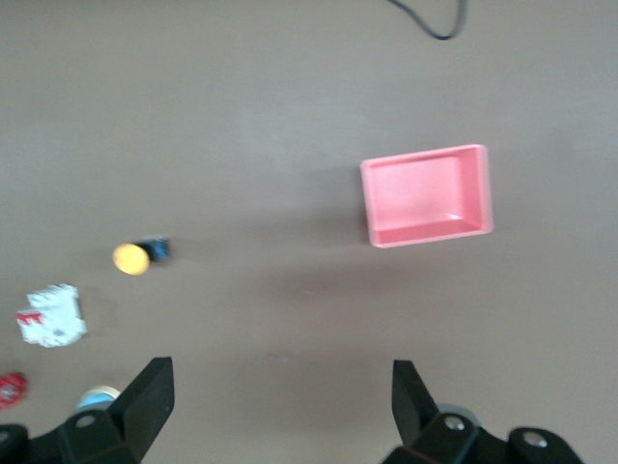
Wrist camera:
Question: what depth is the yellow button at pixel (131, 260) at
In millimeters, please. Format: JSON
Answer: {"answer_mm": 471}

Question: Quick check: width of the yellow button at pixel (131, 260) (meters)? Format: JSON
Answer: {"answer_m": 0.05}

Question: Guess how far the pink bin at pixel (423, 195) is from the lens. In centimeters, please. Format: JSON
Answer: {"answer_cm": 52}

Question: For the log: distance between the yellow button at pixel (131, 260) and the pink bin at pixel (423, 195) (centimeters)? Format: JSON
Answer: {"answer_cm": 40}

